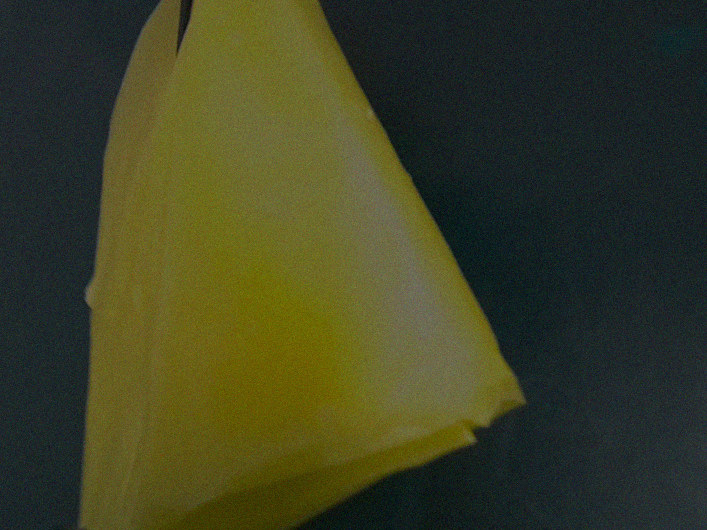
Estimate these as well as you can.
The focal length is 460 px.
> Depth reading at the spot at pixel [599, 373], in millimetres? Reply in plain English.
Somewhere near 162 millimetres.
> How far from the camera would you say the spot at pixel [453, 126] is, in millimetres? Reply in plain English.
Close to 226 millimetres.
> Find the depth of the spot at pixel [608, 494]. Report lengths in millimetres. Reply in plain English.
The camera is 146 millimetres from the spot at pixel [608, 494].
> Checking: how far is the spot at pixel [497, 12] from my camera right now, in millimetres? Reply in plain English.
I'd estimate 252 millimetres.
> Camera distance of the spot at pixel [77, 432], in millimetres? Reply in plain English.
Depth: 204 millimetres.
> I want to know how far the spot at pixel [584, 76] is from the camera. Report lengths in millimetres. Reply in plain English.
That's 218 millimetres.
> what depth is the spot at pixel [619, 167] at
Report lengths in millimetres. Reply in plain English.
It's 194 millimetres away.
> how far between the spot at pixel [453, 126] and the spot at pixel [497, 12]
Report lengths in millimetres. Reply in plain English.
Estimated: 70 millimetres.
